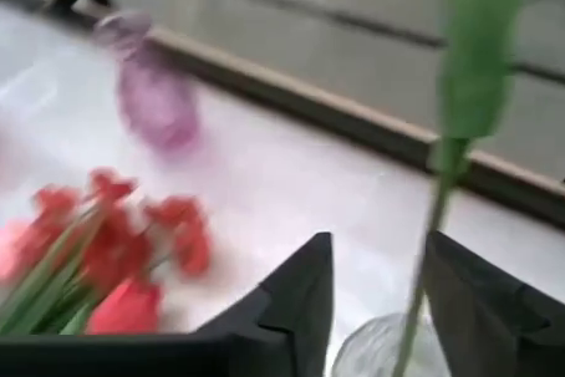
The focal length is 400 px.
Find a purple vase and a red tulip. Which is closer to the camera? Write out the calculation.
Purple vase: at (154, 91), depth ≈ 31.5 cm
Red tulip: at (127, 311), depth ≈ 23.7 cm
Compare the depths: 23.7 < 31.5
Answer: red tulip
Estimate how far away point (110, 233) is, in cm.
26.4
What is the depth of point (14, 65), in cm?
43.2
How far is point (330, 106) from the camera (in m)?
0.36
